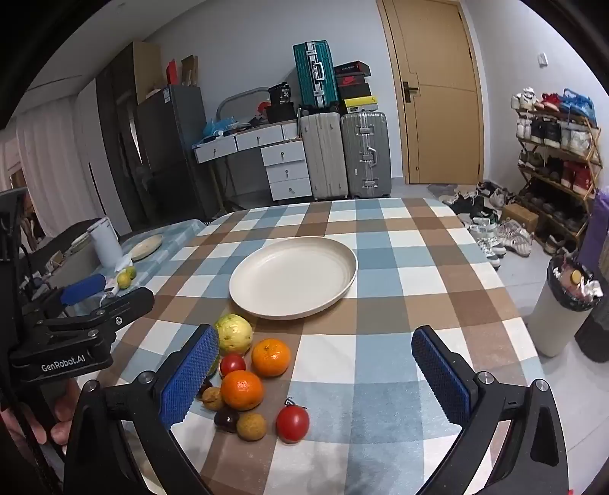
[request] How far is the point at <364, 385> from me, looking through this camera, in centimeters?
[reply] 20.8 centimeters
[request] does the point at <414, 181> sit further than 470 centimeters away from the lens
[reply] no
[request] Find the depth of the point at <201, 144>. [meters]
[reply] 1.671 meters
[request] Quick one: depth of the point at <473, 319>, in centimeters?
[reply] 24.2 centimeters
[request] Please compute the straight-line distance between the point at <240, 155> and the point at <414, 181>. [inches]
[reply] 72.0 inches
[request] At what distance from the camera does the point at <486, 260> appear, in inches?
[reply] 13.0 inches
